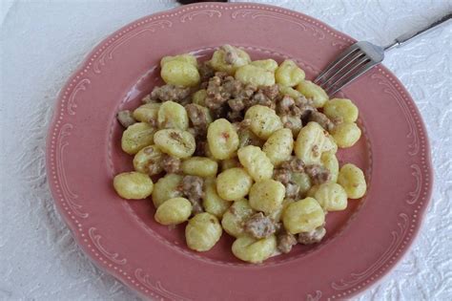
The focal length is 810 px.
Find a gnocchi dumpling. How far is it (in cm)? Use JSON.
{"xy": [254, 248], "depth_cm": 52.9}
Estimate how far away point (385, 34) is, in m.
0.715
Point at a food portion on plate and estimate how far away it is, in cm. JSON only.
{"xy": [241, 152], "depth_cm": 54.9}
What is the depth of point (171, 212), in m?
0.536
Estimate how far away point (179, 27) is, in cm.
64.4
